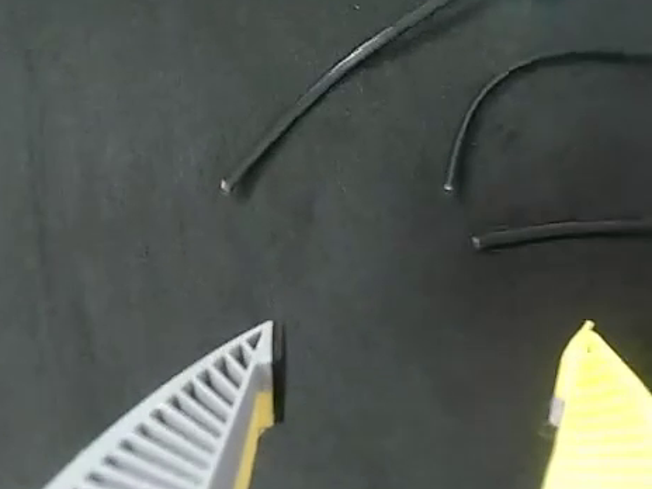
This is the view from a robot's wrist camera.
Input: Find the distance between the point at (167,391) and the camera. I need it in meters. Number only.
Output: 0.105
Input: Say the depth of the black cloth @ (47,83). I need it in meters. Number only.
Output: 0.249
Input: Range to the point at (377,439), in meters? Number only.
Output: 0.219
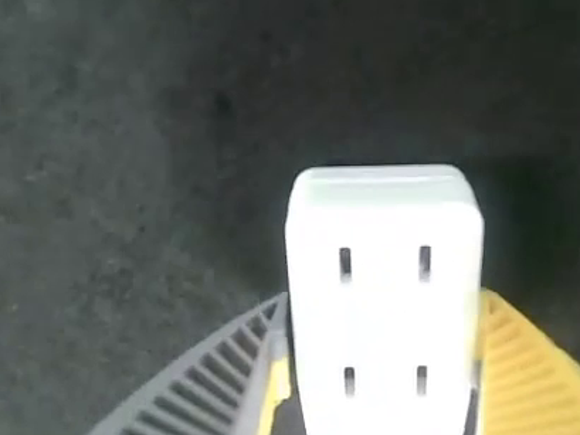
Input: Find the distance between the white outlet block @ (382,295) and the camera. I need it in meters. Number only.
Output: 0.101
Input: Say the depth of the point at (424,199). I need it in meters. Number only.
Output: 0.096
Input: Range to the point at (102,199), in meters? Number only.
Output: 0.124
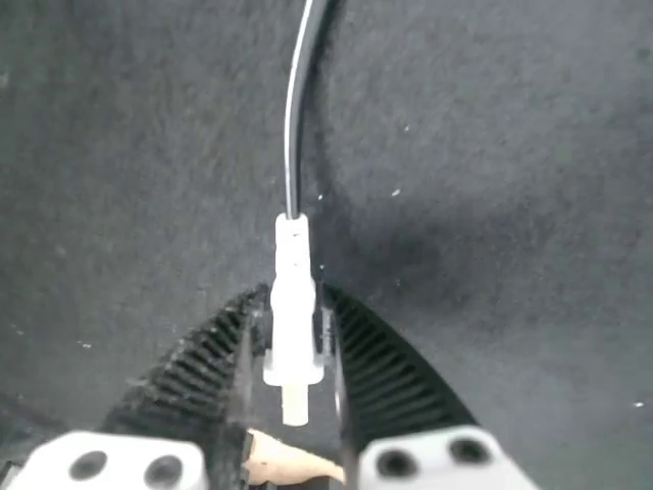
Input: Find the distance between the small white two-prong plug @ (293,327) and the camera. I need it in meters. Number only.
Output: 0.119
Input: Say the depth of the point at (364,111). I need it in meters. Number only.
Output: 0.105
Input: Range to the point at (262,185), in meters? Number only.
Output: 0.117
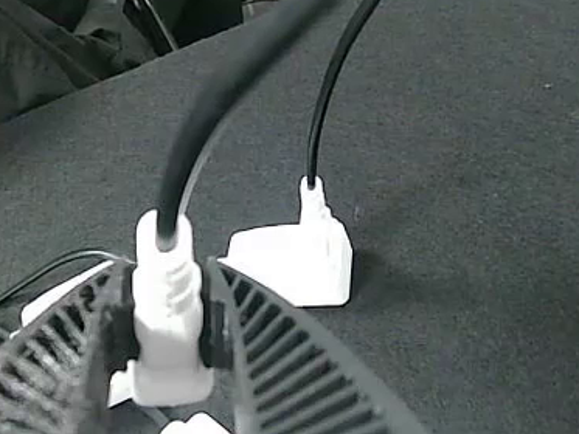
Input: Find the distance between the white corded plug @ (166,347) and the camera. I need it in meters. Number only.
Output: 0.130
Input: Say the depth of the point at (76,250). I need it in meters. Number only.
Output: 0.349
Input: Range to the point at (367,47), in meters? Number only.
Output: 0.369
